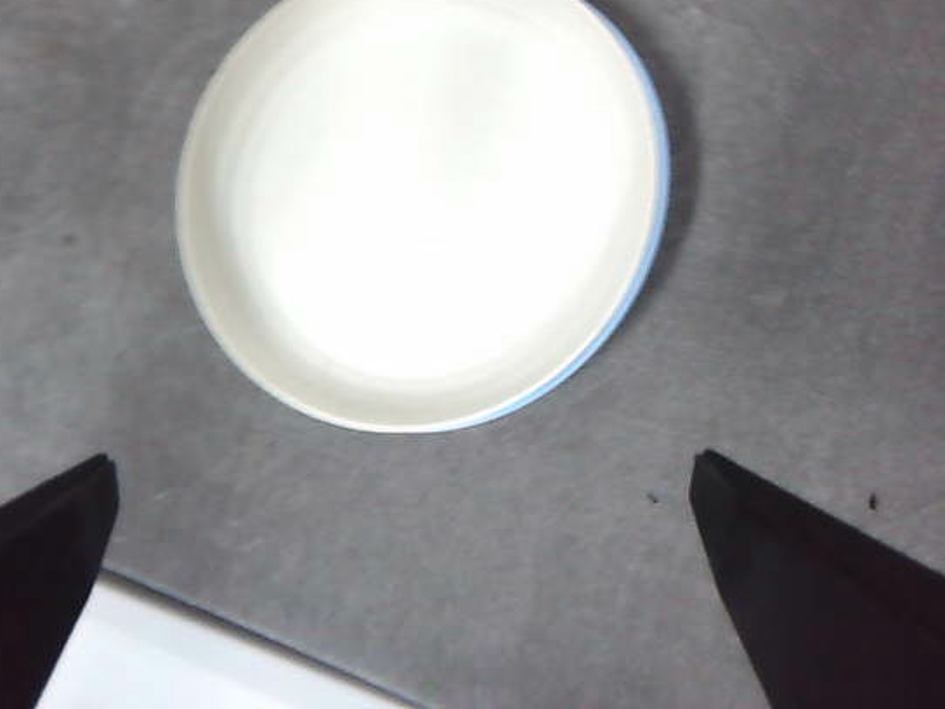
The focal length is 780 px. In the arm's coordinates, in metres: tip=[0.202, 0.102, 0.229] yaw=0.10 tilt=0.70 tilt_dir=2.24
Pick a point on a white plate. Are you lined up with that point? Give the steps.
White plate: at (422, 175)
Going straight down, the gripper lands at: (621, 463)
Offset right in the image ~ -0.078 m
Offset up in the image ~ 0.124 m
Image right, in the arm's axes = (cos(yaw), sin(yaw)) = (cos(0.10), sin(0.10)) = (0.995, 0.100)
Image up, in the arm's axes = (-sin(yaw), cos(yaw)) = (-0.100, 0.995)
Move = offset right * image right + offset up * image up = -0.078 * (0.995, 0.100) + 0.124 * (-0.100, 0.995) = (-0.090, 0.116) m
Goal = tip + move = (0.202, 0.102) + (-0.090, 0.116) = (0.112, 0.218) m
Length of the move = sqrt((-0.090)**2 + 0.116**2) = 0.147 m
Lined up (within 0.02 m)? 0.147 >= 0.02, so no
